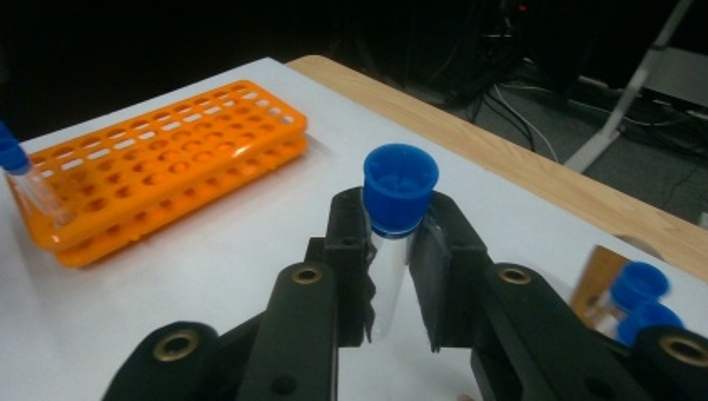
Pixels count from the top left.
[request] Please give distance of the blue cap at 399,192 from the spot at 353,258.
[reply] 0.6 inches
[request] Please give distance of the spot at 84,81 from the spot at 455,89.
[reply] 52.4 inches
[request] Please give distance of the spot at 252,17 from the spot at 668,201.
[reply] 62.3 inches
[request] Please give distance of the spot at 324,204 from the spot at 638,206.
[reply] 13.0 inches
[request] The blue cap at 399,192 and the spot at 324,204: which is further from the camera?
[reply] The spot at 324,204
